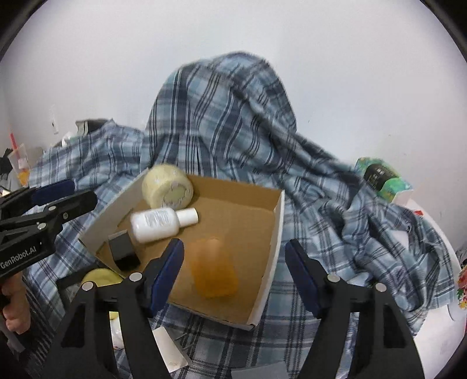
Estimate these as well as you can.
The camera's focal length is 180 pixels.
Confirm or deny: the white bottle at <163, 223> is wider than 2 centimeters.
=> yes
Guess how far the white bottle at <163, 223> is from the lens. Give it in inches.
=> 8.2 inches
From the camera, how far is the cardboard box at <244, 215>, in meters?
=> 0.264 meters
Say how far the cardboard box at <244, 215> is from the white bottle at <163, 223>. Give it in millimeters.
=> 117 millimeters
